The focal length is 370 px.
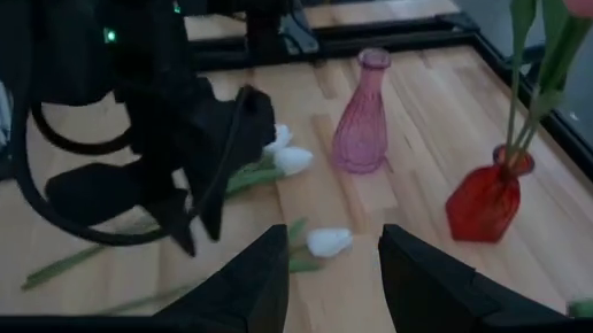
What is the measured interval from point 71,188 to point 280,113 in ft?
1.125

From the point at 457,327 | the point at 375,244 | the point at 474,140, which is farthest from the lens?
the point at 474,140

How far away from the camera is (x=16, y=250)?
39.0cm

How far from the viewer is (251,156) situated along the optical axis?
27.8 cm

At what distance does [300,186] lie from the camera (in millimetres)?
447

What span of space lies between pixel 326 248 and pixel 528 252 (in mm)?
216

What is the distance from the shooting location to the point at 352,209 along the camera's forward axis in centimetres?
42.4

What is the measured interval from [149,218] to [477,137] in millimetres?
431

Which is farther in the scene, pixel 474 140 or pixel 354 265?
pixel 474 140

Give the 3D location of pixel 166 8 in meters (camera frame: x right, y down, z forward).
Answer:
(-0.086, -0.104, 0.247)

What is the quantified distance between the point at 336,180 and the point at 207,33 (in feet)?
1.235

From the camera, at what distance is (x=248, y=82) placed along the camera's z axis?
1.899ft

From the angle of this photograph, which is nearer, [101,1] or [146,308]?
[101,1]

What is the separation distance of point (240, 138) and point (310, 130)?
0.261 meters

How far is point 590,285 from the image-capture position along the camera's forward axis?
0.362 metres

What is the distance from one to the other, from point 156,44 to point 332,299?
266mm

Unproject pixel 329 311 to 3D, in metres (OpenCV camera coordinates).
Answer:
(0.031, 0.137, 0.346)

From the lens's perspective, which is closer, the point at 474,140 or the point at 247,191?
the point at 247,191

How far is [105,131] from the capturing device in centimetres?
50.8

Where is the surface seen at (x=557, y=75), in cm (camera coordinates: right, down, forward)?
(15.5, -5.4, 21.7)

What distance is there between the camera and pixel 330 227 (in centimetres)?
40.5

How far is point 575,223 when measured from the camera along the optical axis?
41.1cm

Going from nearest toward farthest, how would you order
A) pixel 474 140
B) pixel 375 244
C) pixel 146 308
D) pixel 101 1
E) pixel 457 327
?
pixel 457 327, pixel 101 1, pixel 146 308, pixel 375 244, pixel 474 140
